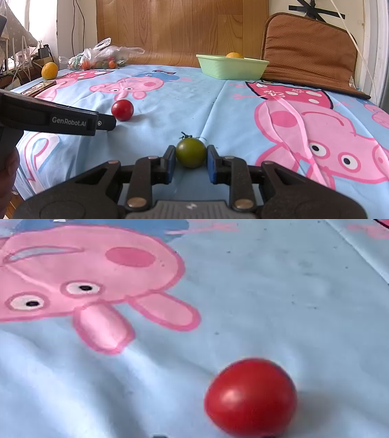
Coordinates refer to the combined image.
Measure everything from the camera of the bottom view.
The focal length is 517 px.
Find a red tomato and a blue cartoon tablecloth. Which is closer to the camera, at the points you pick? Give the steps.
Red tomato: pixel (250, 397), depth: about 16.8 cm
Blue cartoon tablecloth: pixel (278, 285), depth: about 28.5 cm
Depths: 16.8 < 28.5
Closer: red tomato
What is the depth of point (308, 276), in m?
0.30
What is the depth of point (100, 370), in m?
0.20
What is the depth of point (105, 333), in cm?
22.9
